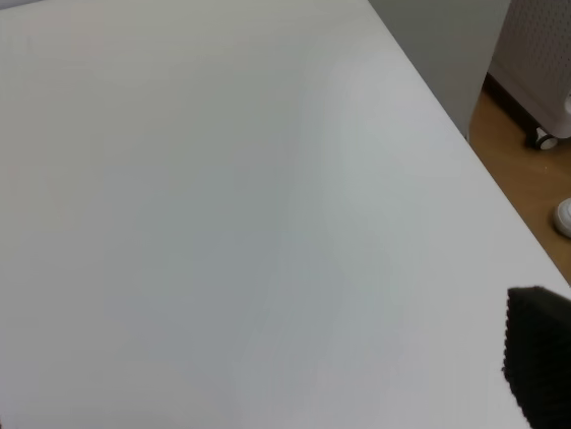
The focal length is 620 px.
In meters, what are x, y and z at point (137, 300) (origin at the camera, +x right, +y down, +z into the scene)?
(-0.088, 0.051, 0.370)

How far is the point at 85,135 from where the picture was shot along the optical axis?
1.519ft

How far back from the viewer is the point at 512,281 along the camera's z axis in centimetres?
36.4

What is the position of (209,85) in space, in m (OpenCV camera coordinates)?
(-0.060, -0.102, 0.492)

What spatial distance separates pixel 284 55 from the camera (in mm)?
514

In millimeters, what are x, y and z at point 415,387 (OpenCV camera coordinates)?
(69, 92, 329)

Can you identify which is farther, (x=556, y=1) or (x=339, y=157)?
(x=556, y=1)

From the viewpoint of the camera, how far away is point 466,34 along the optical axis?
0.864 m

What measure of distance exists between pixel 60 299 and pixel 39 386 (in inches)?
2.18

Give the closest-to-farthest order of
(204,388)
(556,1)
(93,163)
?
(204,388) < (93,163) < (556,1)

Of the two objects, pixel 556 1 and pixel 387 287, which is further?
pixel 556 1

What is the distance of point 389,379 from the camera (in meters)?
0.332

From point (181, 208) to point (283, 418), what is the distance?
0.159 m

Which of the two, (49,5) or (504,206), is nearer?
(504,206)

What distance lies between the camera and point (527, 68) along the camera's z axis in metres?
1.263

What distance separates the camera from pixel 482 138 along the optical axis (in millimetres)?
1375

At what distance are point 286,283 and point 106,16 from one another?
0.321 meters

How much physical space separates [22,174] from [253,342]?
8.37 inches

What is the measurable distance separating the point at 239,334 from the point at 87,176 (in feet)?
0.552

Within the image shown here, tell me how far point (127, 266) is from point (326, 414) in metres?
0.153

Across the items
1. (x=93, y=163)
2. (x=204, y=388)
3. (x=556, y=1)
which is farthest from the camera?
(x=556, y=1)

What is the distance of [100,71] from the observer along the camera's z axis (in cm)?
50.8

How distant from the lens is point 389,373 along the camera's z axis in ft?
1.097
